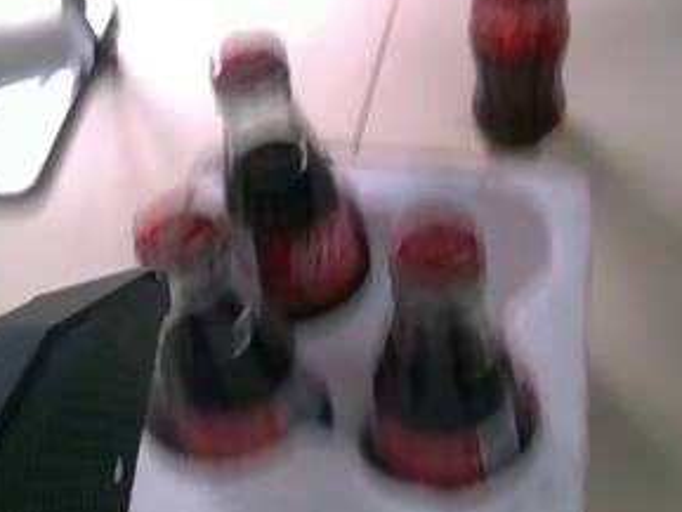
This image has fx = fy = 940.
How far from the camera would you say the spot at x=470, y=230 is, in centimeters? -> Roughly 25.1 centimeters from the viewpoint.
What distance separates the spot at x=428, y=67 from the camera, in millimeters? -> About 596 millimeters from the camera.
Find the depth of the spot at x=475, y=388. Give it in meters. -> Looks like 0.278 meters.
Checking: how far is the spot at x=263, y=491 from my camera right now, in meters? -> 0.303 meters.
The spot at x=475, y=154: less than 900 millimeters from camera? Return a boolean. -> true
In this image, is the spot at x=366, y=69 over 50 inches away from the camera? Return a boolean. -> false
